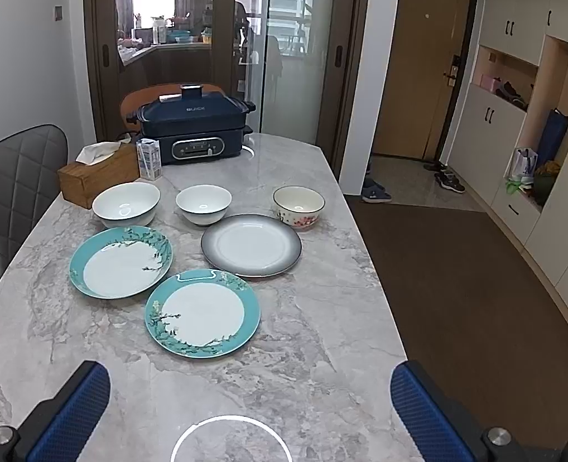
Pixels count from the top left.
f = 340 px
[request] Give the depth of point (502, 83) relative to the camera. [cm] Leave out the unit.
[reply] 285.8
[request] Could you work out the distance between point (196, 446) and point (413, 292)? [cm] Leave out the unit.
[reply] 177.3
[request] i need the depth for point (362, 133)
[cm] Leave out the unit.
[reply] 236.1
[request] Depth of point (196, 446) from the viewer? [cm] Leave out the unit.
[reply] 37.8
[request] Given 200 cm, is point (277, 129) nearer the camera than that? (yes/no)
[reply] No
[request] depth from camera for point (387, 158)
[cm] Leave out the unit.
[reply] 365.0
